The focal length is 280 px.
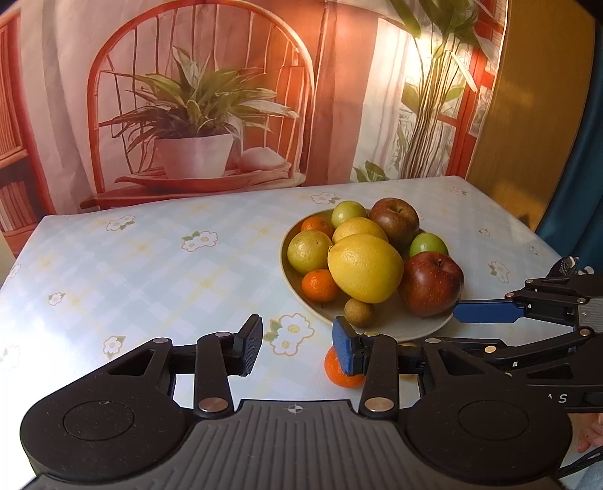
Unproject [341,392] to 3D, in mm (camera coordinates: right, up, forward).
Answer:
(35, -107, 199)

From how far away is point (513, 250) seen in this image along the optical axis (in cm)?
36.2

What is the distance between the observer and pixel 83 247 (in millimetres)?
298

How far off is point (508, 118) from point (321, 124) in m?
0.54

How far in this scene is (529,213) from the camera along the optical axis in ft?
2.14

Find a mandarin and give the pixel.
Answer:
[341,372]

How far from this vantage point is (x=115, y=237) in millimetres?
319

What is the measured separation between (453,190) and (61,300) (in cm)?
67.6

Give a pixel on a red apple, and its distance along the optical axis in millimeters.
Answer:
(432, 283), 219 millimeters

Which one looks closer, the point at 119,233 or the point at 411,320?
the point at 411,320

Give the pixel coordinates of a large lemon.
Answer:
[363, 267]

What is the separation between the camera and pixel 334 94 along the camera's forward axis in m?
0.46

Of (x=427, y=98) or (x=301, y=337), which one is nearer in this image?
(x=301, y=337)

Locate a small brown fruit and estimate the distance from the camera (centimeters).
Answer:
[359,311], 23.3 centimeters

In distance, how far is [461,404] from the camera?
2.08 inches

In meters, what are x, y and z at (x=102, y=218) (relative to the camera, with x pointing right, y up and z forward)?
(-0.294, 0.056, 0.354)

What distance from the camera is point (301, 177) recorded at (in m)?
0.56

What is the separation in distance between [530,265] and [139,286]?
1.783 feet

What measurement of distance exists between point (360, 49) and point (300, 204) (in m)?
0.32

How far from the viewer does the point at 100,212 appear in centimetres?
37.1

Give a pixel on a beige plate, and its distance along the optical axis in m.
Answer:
(421, 328), 0.235 m

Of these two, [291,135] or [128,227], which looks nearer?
[128,227]

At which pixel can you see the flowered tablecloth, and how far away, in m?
(150, 271), 0.280 m
